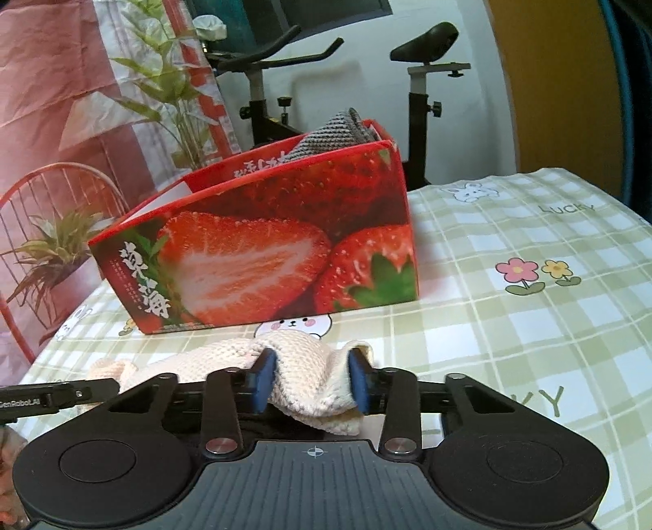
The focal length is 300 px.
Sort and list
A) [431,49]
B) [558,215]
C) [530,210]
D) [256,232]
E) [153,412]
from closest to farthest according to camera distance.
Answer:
[153,412]
[256,232]
[558,215]
[530,210]
[431,49]

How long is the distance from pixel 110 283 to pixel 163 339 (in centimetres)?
8.6

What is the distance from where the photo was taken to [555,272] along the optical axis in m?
0.20

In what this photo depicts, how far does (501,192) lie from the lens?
0.36 m

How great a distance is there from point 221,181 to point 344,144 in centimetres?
27.9

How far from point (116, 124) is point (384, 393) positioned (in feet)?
2.76

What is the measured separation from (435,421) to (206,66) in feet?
3.72

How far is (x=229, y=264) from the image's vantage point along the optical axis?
0.784 ft

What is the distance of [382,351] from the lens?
0.20 meters

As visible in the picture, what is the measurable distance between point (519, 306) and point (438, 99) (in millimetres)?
1121

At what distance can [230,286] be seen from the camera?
25.2 centimetres

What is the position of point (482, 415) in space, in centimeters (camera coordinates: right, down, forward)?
(4.2, 3.2, 6.2)

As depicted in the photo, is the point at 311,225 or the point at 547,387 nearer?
the point at 547,387

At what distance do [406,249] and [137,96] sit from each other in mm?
837

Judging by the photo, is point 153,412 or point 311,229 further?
point 311,229

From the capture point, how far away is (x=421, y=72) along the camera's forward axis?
28.16 inches

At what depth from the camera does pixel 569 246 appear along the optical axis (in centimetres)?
21.7

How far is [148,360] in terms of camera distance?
276 mm

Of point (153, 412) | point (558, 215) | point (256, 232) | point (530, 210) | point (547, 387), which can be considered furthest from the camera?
point (530, 210)

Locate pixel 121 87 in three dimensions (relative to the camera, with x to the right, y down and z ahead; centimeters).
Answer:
(-50.7, -52.4, 55.9)

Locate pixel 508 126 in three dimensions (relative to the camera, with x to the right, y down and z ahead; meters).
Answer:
(0.556, -0.449, 0.643)

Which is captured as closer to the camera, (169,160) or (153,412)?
(153,412)

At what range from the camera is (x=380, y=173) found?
18.2 centimetres
